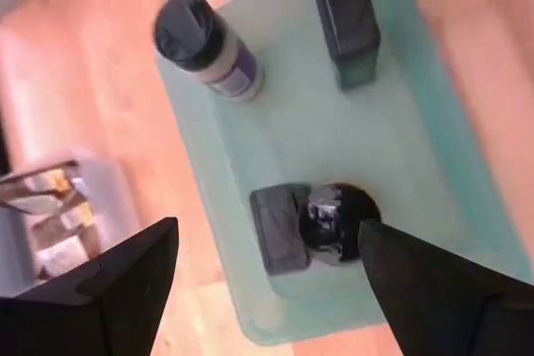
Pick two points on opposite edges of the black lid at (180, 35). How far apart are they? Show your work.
Actual size ≈ 4.5 cm
Edge pixels: (154, 35), (223, 35)
Apparent size = 223 - 154 = 69 px
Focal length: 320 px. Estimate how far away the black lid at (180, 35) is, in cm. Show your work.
Depth = focal length × actual size / apparent size = 320 × 4.5 / 69 = 20.9 cm
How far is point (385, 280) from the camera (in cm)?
9.4
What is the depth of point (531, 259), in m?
0.23
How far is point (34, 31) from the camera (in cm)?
40.6
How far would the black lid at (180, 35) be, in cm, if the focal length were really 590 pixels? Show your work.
Depth = focal length × actual size / apparent size = 590 × 4.5 / 69 = 38.5 cm
